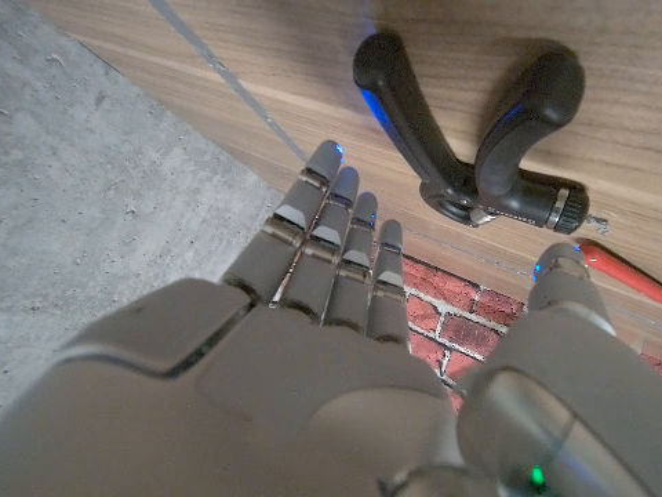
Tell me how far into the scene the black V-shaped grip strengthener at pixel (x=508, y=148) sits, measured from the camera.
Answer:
It's 11.1 cm away.
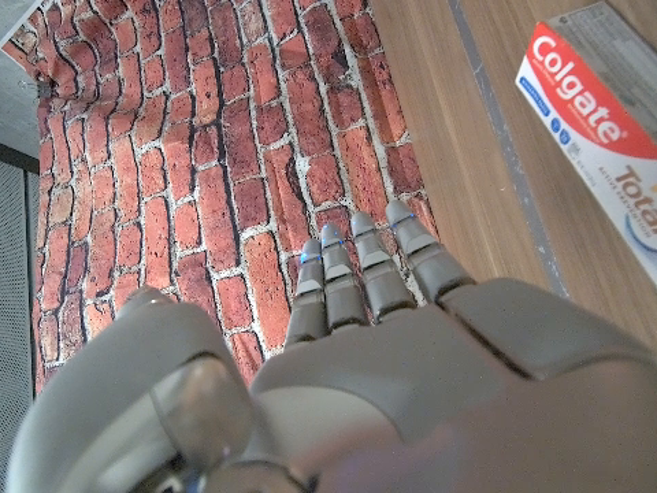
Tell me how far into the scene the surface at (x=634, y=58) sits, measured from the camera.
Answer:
It's 14.7 cm away.
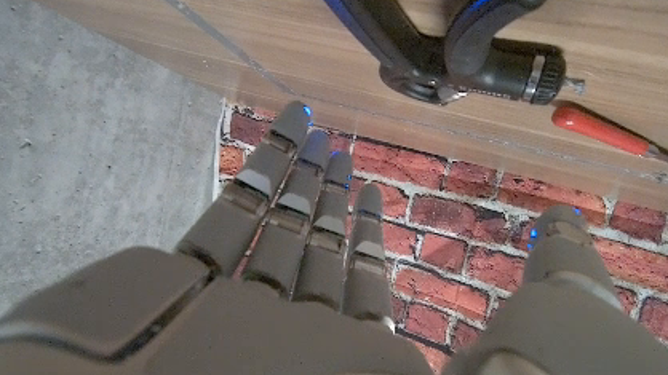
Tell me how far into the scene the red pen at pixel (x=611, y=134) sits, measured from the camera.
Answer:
It's 24.2 cm away.
